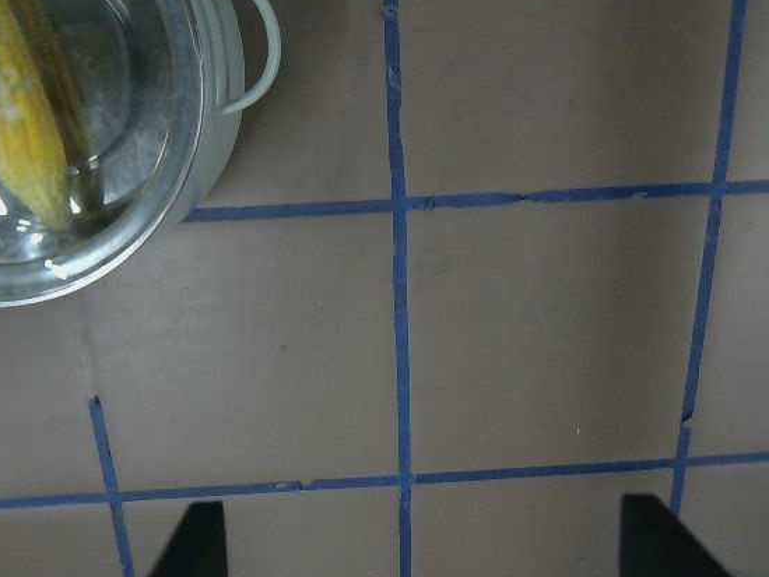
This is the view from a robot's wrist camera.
Q: In the image from the wrist camera, what shift lines the gripper up on the pot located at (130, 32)? Answer in a sentence.
A: Relative to where the gripper currently aims, the pot lies 6.2 inches to the left and 7.3 inches up.
Q: Question for the scene: gripper goes 6 inches ahead in its facing direction — is the pot still beyond it? Yes or no?
A: Yes.
